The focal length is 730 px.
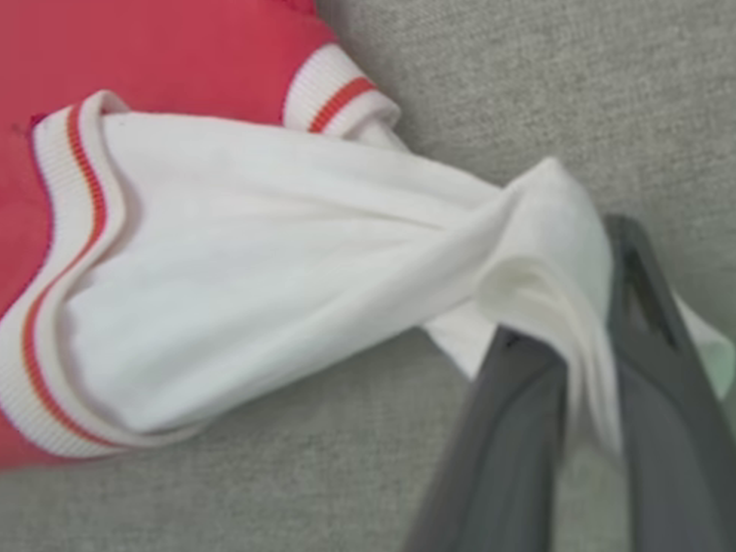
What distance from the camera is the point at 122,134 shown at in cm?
16.8

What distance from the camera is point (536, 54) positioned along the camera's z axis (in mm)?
129

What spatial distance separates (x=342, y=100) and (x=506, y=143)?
0.03 m

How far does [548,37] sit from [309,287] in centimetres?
6.2

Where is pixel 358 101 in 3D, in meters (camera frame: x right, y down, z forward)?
(-0.002, -0.033, 0.141)

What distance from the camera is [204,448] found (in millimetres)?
163

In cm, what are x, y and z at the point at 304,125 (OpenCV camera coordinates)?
(-1.2, -2.9, 14.7)

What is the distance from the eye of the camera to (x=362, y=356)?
14.2cm

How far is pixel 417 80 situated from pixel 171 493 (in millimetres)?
97

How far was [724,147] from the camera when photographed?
0.350ft

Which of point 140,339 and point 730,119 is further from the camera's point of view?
point 140,339

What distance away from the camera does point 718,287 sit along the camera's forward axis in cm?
10.4

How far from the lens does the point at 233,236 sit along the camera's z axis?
0.480ft

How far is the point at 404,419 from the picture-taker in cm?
13.5

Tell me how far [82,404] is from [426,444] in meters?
0.07

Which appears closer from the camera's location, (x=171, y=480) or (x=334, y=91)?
(x=334, y=91)

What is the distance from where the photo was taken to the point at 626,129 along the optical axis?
116 mm

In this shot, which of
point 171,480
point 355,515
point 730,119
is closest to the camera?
point 730,119

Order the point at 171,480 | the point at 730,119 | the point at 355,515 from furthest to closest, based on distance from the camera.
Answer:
the point at 171,480 → the point at 355,515 → the point at 730,119

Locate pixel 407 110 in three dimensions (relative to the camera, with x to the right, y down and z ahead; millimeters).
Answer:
(7, -32, 143)

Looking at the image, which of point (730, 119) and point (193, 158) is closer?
point (730, 119)

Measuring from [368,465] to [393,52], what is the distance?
0.08m

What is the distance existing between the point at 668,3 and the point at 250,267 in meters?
0.09
